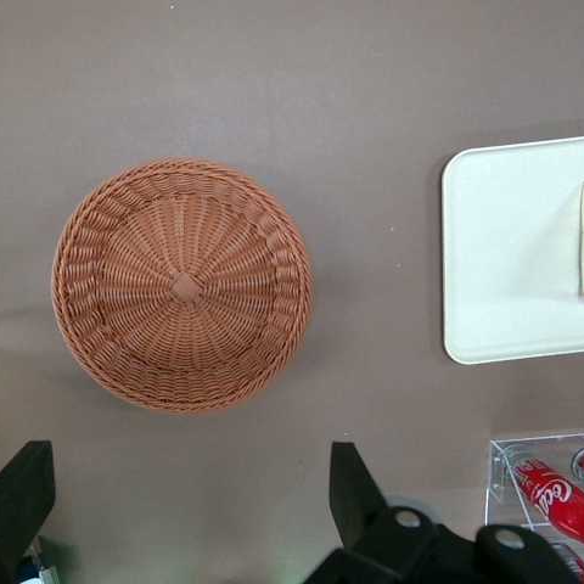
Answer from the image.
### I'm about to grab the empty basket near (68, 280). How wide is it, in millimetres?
roughly 291 mm

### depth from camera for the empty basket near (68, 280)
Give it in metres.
Its depth is about 0.538 m.

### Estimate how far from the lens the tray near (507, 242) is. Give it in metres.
Depth: 0.573 m.

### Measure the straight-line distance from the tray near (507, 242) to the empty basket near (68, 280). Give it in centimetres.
It comes to 52.7 cm.

